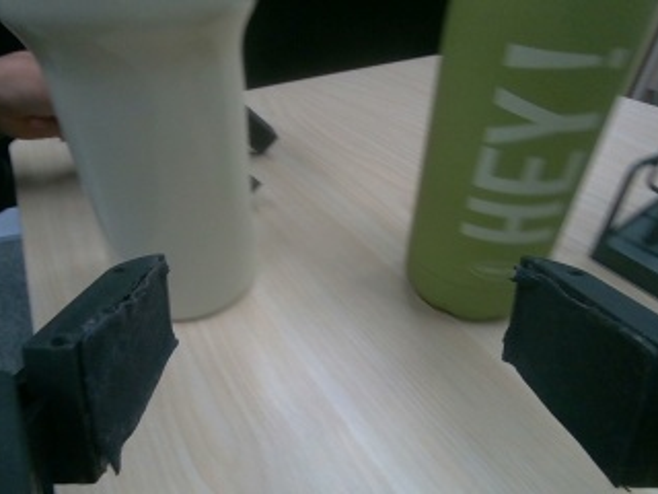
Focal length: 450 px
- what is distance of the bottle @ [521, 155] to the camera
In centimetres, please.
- approximately 17 cm
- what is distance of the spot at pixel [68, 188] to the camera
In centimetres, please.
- approximately 33 cm
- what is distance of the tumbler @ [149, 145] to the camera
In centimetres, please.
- approximately 17 cm
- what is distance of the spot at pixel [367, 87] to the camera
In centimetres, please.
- approximately 53 cm
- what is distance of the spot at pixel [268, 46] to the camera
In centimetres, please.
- approximately 57 cm
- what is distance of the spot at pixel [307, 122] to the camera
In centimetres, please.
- approximately 44 cm
